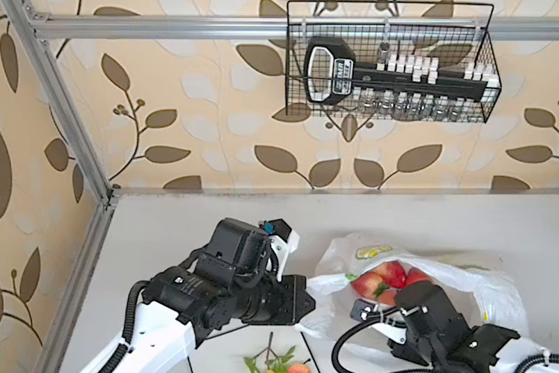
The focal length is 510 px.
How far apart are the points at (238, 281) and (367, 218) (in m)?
0.661
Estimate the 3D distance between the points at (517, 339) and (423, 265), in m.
0.188
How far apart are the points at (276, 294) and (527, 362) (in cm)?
31.4
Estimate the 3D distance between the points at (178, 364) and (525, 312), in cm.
51.0
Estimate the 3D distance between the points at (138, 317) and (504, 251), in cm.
84.3
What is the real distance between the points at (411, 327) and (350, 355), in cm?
15.8
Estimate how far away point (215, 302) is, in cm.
55.2
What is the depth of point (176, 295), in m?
0.548
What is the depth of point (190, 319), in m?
0.524
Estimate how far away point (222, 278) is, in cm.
59.5
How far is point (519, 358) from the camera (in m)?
0.586
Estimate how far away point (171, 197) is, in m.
1.231
